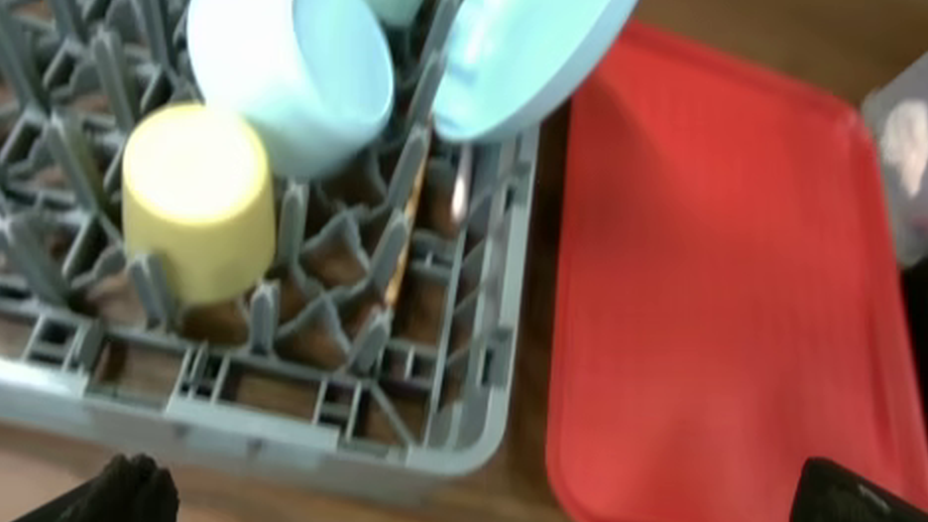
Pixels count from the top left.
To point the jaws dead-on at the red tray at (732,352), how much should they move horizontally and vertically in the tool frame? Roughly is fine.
18 cm to the right / 18 cm down

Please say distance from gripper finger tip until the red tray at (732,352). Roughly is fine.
approximately 40 cm

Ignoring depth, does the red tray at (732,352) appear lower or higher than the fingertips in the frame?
higher

